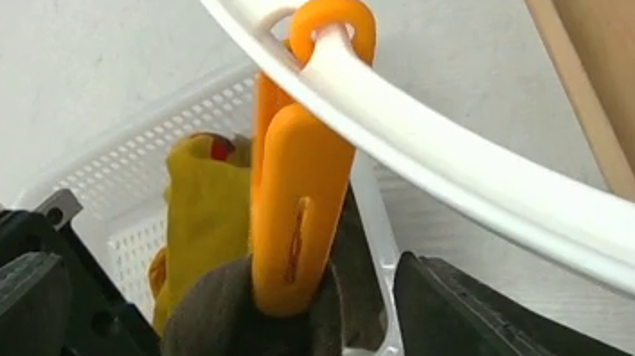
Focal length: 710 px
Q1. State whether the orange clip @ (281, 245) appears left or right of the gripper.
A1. Easy: right.

